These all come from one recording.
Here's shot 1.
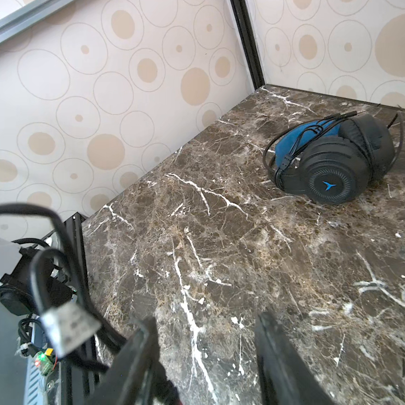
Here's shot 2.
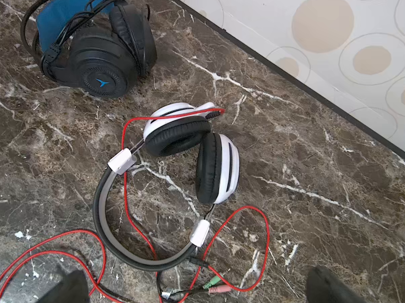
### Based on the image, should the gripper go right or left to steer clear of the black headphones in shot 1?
left

